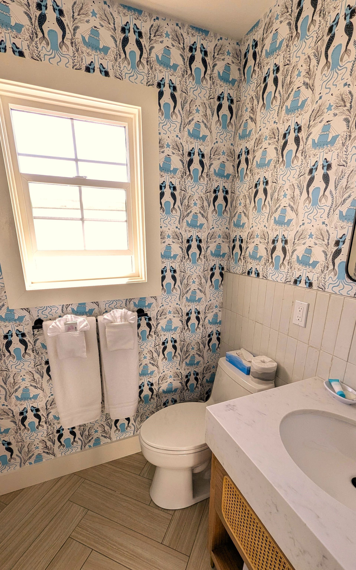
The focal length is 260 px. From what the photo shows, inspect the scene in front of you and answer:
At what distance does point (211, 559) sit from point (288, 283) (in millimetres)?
1280

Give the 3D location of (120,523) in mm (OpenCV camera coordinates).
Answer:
(-290, 1212, 1306)

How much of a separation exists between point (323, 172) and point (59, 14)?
133 centimetres

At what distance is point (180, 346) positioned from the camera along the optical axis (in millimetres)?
1706

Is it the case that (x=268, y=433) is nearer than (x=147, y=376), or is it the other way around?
(x=268, y=433)

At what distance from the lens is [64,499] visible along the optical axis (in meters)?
1.43

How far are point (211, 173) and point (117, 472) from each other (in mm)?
1921

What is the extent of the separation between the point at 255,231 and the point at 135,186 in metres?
0.73

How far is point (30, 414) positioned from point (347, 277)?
1.72 metres

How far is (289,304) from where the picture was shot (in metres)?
1.24

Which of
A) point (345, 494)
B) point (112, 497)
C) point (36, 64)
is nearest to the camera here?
point (345, 494)

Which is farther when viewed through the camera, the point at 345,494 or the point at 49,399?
the point at 49,399

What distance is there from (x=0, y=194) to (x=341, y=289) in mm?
1521

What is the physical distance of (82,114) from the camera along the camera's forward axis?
1.30m

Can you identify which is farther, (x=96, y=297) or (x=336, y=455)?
(x=96, y=297)

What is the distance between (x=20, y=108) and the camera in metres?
1.21

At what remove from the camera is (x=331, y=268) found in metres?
1.05

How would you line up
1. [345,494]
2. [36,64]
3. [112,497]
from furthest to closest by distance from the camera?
1. [112,497]
2. [36,64]
3. [345,494]

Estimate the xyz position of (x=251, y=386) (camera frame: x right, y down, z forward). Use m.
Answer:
(0.36, 0.51, 1.28)

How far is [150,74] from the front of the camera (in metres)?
1.31

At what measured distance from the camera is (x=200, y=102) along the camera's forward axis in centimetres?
143

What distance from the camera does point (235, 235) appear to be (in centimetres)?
163

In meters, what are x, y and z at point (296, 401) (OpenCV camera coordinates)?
(0.45, 0.44, 0.97)
